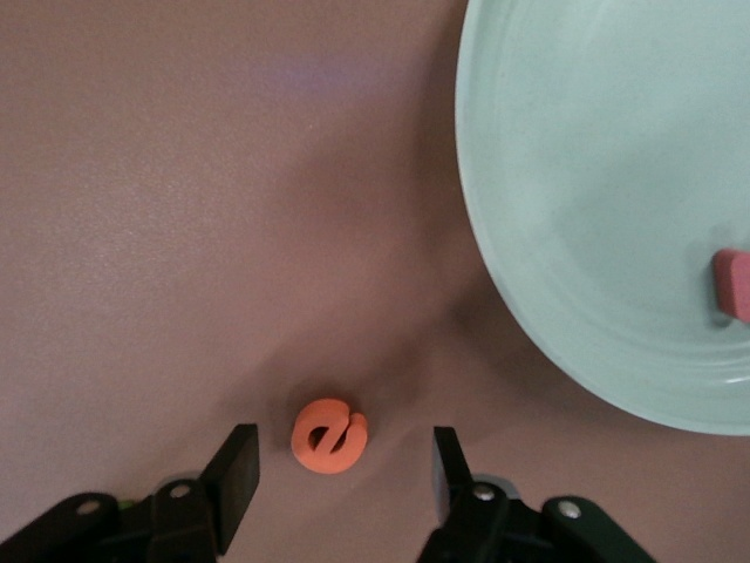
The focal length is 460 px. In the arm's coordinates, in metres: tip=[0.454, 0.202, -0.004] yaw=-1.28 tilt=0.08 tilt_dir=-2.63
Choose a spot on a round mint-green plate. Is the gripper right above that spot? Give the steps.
Round mint-green plate: at (602, 110)
Going straight down, the gripper lands at: (348, 448)
Gap right in the picture ≈ 0.082 m
Gap up in the picture ≈ 0.114 m
Picture right, in the arm's axes = (cos(yaw), sin(yaw)) = (cos(-1.28), sin(-1.28)) = (0.287, -0.958)
Picture up, in the arm's axes = (-sin(yaw), cos(yaw)) = (0.958, 0.287)
Move = gap right * picture right + gap up * picture up = 0.082 * (0.287, -0.958) + 0.114 * (0.958, 0.287) = (0.133, -0.046) m
Goal = tip + move = (0.454, 0.202) + (0.133, -0.046) = (0.587, 0.156) m
Length of the move = sqrt(0.133^2 + (-0.046)^2) = 0.141 m
Lined up (within 0.02 m)? 0.141 >= 0.02, so no
